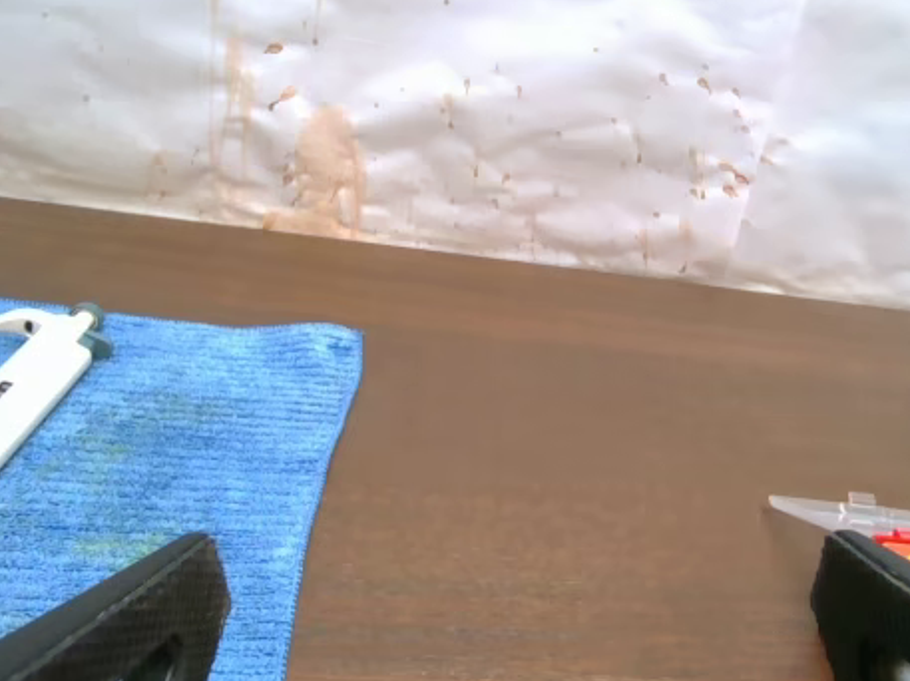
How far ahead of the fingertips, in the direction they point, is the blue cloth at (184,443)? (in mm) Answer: 198 millimetres.
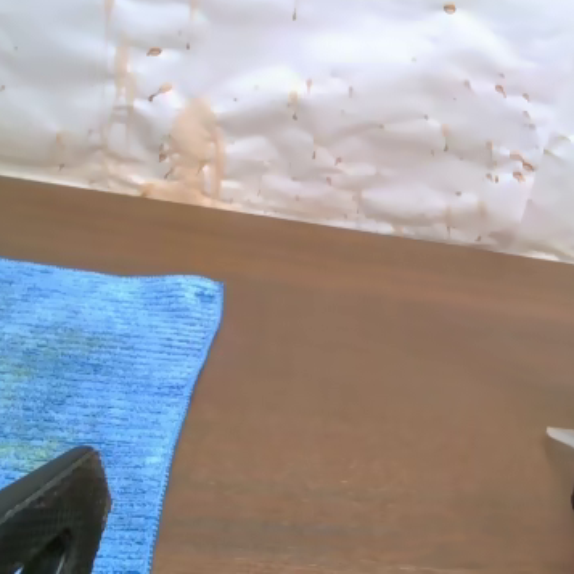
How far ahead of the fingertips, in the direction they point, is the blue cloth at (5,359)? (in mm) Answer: 198 millimetres.
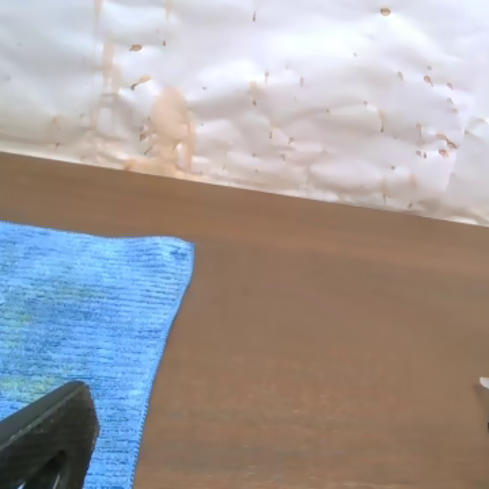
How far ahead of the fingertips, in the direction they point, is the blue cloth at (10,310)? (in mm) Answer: 194 millimetres.
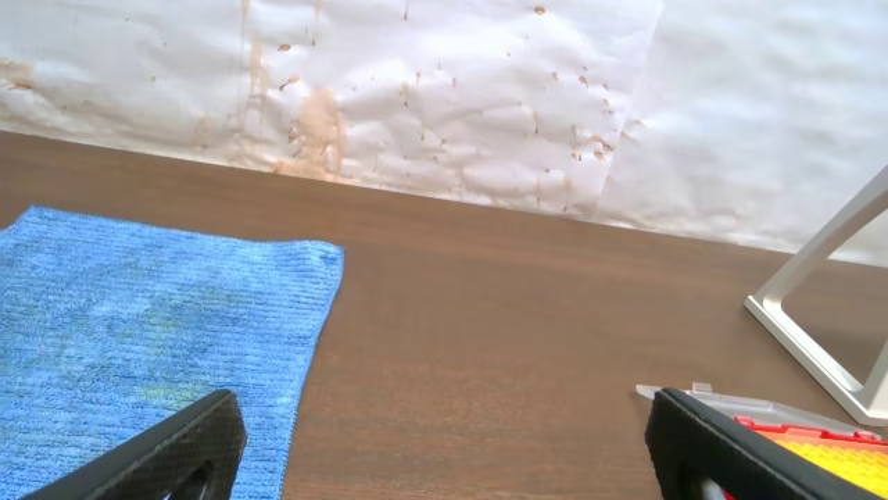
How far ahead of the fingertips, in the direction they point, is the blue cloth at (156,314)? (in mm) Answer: 197 millimetres.
